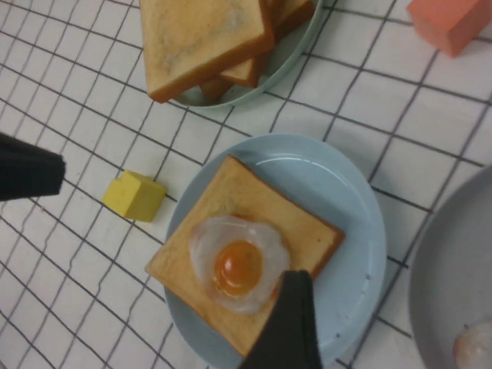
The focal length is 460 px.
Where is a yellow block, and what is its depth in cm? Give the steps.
Position in the image: (133, 198)
Endpoints: (110, 184), (157, 208)
Size in pixels = √((157 − 110)² + (208 − 184)²) = 53 px
Physical size ≈ 4.7 cm
Distance = focal length × physical size / size in pixels = 460 × 4.7 / 53 = 40.8 cm
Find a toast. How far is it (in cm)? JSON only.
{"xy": [204, 34], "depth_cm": 36.8}
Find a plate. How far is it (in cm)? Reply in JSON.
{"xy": [304, 168], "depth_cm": 35.9}
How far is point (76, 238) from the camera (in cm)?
48.4
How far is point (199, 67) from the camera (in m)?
0.36
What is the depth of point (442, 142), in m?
0.31
